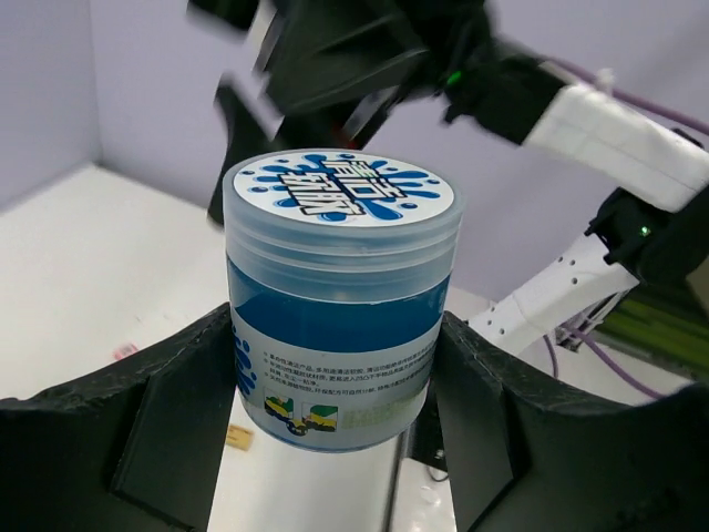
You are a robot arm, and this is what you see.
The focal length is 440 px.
The range from the camera to the surface at 635,147 is 0.354 metres.
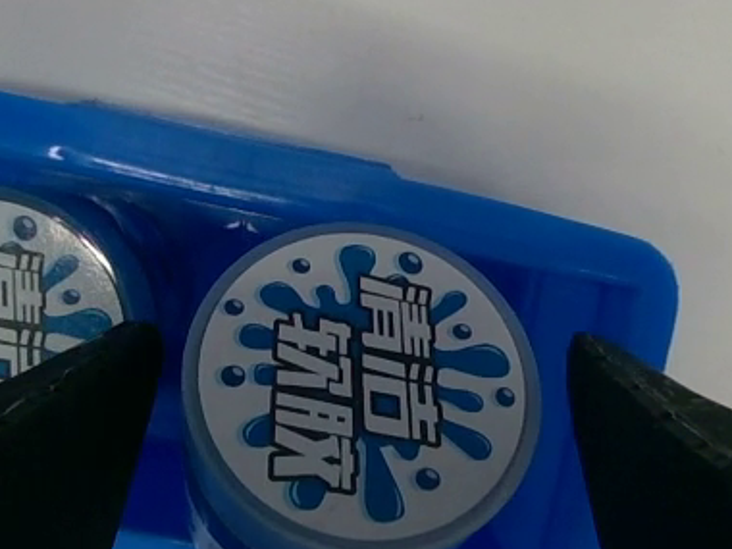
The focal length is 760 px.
The range from the camera to the surface at 78,305 is 0.159 metres.
